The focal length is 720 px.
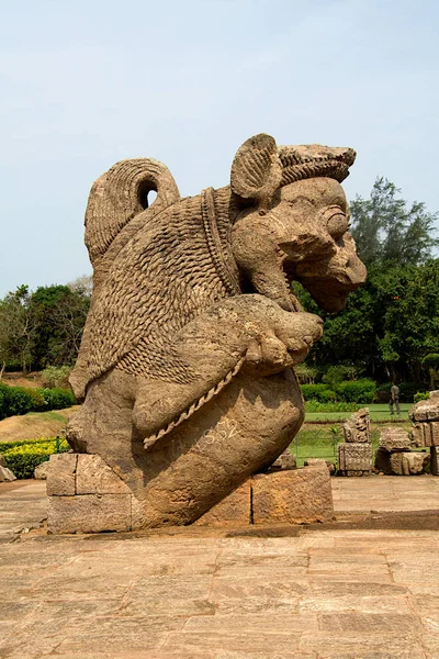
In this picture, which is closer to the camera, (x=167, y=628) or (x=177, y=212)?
(x=167, y=628)

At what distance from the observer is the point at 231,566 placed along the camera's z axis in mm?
4184

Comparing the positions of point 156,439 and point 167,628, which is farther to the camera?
point 156,439

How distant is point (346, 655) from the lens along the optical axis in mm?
2777

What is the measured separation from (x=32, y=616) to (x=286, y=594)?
1.24m

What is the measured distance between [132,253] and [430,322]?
29.1 m

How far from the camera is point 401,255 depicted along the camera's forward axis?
4353 cm

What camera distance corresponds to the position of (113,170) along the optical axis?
6.24m

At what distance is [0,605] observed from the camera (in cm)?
362

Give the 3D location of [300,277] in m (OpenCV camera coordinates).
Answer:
(0.68, -0.44, 6.04)

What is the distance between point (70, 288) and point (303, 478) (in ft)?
146

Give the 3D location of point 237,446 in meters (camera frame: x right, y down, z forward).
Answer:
(0.13, 0.87, 5.35)

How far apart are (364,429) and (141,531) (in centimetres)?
713

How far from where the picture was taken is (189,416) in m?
5.25

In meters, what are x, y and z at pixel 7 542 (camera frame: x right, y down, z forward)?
(-1.57, 1.57, 5.31)

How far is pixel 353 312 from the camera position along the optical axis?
36.4m

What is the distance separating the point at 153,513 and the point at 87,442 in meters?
0.78

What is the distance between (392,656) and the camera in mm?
2742

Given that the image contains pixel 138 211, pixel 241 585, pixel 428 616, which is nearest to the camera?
pixel 428 616

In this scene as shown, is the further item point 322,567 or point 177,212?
point 177,212

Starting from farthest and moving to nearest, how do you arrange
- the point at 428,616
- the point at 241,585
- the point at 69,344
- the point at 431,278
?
the point at 69,344 > the point at 431,278 > the point at 241,585 > the point at 428,616

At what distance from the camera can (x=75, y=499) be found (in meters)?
5.47

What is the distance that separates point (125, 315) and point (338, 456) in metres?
6.67
